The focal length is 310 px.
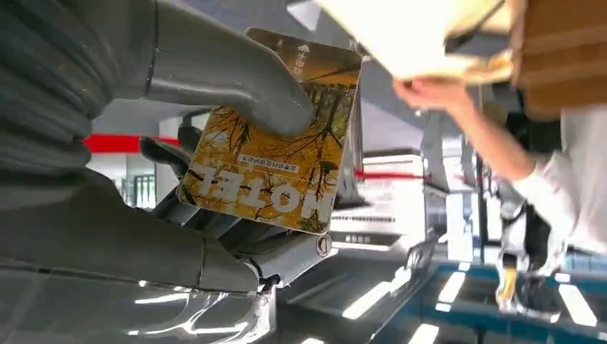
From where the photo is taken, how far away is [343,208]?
4.426 feet

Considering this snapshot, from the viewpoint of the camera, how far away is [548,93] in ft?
0.683

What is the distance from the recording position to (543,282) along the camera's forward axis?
5.945ft

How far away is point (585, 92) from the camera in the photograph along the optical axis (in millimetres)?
200

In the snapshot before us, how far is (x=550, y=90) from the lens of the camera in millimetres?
207

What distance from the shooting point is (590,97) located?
20.0 cm

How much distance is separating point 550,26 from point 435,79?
379mm

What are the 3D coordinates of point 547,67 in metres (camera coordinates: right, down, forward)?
(0.151, -0.067, 0.191)

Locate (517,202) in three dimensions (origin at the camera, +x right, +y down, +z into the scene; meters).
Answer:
(1.132, 0.149, 1.626)

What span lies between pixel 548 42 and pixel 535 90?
46 millimetres

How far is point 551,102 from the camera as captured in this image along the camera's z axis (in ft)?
0.686

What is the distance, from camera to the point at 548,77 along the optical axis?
0.645 feet
